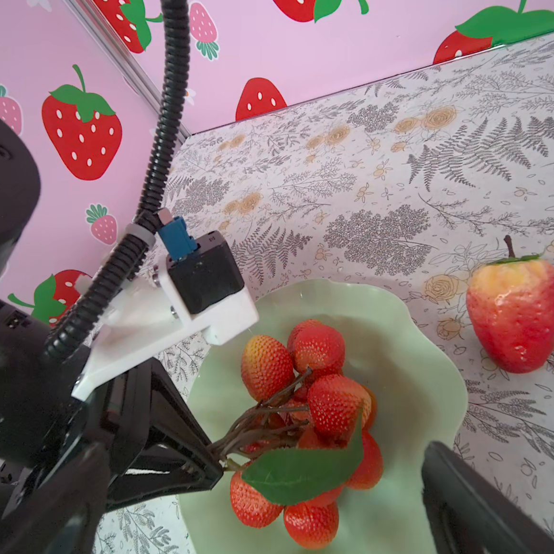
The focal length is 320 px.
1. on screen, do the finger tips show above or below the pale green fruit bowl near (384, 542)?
Above.
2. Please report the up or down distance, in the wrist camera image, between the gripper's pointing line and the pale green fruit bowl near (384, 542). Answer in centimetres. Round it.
12 cm down.
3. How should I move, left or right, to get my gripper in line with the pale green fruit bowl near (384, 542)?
Right.
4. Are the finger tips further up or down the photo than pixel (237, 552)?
Up.
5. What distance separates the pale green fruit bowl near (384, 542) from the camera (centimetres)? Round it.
Approx. 18 cm.
